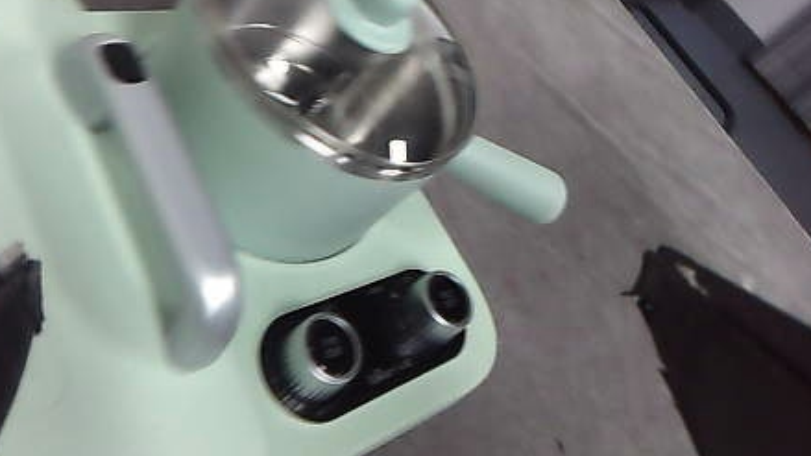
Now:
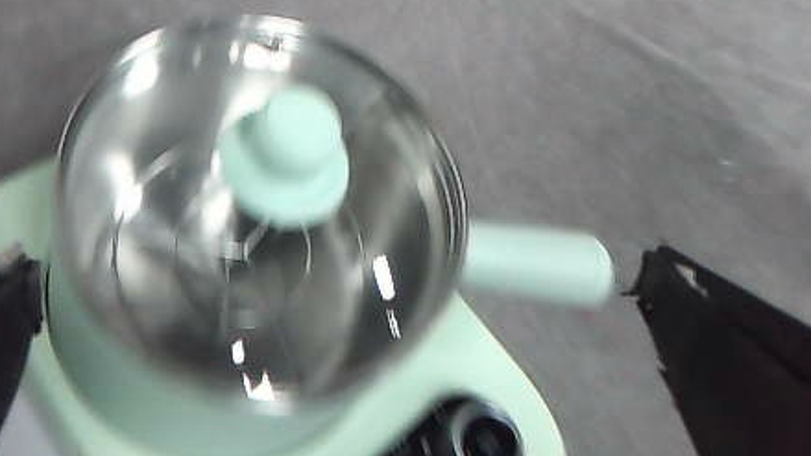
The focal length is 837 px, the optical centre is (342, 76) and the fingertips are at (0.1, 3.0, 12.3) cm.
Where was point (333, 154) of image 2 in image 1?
[410, 10]
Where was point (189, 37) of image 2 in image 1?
out of view
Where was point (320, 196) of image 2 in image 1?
[392, 39]
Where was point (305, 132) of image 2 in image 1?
out of view
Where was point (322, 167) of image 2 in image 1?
[400, 17]
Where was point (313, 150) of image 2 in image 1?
[400, 0]
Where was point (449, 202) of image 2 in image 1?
[462, 95]
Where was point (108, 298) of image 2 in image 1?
[234, 53]
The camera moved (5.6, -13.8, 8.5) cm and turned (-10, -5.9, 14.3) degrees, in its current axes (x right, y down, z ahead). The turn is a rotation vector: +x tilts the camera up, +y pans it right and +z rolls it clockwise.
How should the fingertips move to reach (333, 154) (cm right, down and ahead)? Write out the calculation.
Same point in image 1: (410, 10)
Lens distortion: small
With the camera's turn undone = (410, 10) rotated by (10, 5.9, -14.3) degrees = (463, -168)
Shift in y = -168 - 154 = -322 px
Pixels from centre = -168 - 76 = -244 px
Depth = (focal length * move down - pixels from centre * move ahead) / shift = (837 * (-13.8) - (-244) * 8.5) / (-322) = (-11550.6 - (-2074)) / (-322) = -9476.6 / (-322) = 29.4 cm
Right of the camera = (x - centre x) * depth / focal length = (333 - 342) * 29.4 / 837 = -0.3 cm
Down from the camera = (y - centre y) * depth / focal length = (154 - 76) * 29.4 / 837 = 2.7 cm
From the fingertips = (right, down, depth) - fingertips = (-0.3, 2.7, 29.4) - (0.1, 3.0, 12.3) = (-0.4, -0.3, 17.1) cm
Between the fingers? no
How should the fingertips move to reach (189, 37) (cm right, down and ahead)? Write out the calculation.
Same point in image 1: out of view, so can't triangulate
Depth by eye ~ 34.6 cm
Right of the camera = (x - centre x) * depth / focal length = (189 - 342) * 34.6 / 837 = -6.3 cm
Down from the camera = (y - centre y) * depth / focal length = (37 - 76) * 34.6 / 837 = -1.6 cm
From the fingertips = (right, down, depth) - fingertips = (-6.3, -1.6, 34.6) - (0.1, 3.0, 12.3) = (-6.4, -4.6, 22.3) cm
Between the fingers? no
